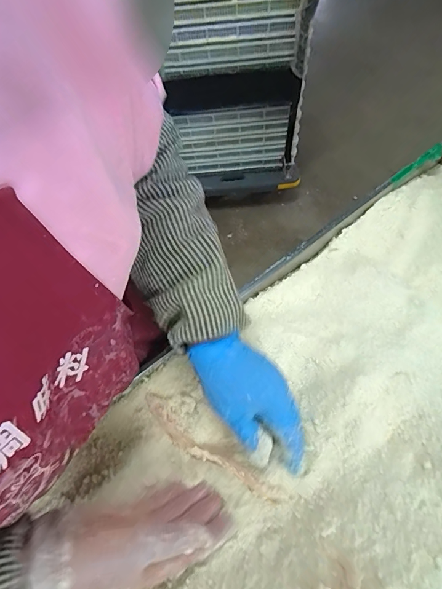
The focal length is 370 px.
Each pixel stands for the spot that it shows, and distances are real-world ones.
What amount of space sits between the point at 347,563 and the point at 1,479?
31.2 centimetres

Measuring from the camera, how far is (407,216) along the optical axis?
0.58 meters

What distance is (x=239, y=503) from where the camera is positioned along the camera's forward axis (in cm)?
38.0

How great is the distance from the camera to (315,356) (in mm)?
451

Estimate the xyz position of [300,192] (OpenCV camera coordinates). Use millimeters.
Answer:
(395, -505, 1827)

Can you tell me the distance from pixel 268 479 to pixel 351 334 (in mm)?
198

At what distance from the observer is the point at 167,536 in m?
0.30

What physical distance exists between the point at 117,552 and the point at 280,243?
1479 mm

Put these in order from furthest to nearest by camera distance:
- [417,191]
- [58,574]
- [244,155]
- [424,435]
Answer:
[244,155] → [417,191] → [424,435] → [58,574]

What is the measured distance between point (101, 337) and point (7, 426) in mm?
86

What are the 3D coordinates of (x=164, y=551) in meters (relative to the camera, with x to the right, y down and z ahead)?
(-0.046, 0.207, 0.296)

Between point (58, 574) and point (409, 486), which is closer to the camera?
point (58, 574)

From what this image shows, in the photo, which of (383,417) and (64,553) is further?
(383,417)

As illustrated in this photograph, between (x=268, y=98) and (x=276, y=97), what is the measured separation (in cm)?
3.1

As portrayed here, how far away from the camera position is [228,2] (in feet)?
3.69

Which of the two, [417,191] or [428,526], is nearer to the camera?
[428,526]

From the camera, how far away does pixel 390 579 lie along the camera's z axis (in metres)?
0.33

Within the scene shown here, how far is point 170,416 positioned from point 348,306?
0.27 metres

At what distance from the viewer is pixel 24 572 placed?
257 millimetres

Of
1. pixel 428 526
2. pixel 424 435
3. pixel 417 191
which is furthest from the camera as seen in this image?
pixel 417 191

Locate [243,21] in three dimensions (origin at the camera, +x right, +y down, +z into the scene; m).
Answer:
(0.071, -0.870, 1.172)

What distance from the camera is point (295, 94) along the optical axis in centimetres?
132.6

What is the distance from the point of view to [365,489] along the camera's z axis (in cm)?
38.3
